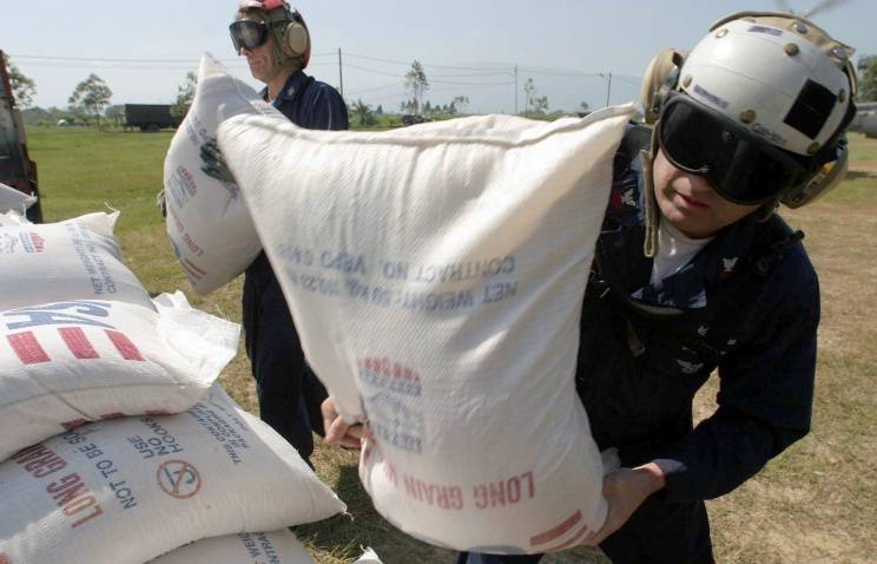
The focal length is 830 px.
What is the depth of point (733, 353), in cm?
126.6
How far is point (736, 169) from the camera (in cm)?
110.4
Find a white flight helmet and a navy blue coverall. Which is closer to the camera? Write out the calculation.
White flight helmet: pixel (754, 111), depth: about 107.7 cm
Navy blue coverall: pixel (271, 308), depth: about 216.9 cm
Comparison: 107.7 < 216.9
Answer: white flight helmet
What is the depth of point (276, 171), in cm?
108.0
